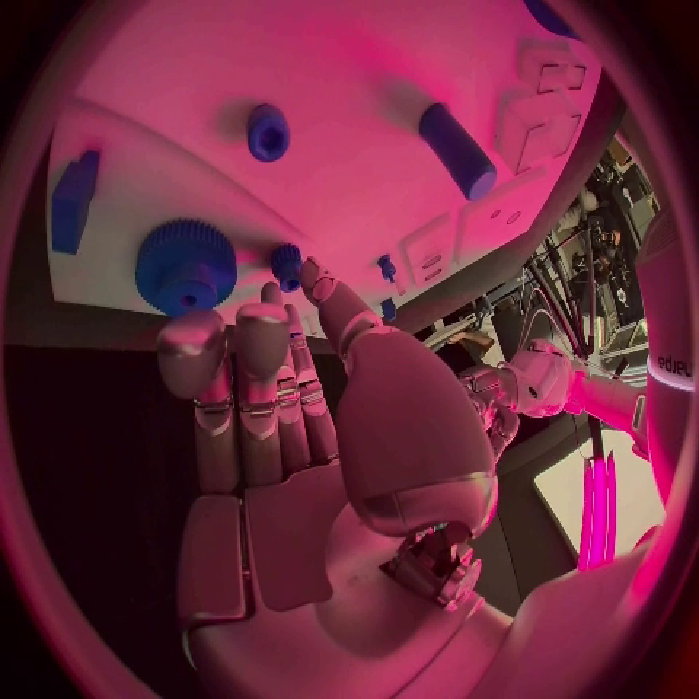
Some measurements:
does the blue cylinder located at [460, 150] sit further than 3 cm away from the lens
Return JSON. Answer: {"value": true}
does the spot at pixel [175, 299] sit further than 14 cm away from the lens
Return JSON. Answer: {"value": false}
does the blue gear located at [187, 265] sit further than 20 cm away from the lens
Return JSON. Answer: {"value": false}
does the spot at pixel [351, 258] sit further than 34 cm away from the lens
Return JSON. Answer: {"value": false}
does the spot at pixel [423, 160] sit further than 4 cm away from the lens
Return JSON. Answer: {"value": true}
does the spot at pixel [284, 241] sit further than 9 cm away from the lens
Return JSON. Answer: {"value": true}
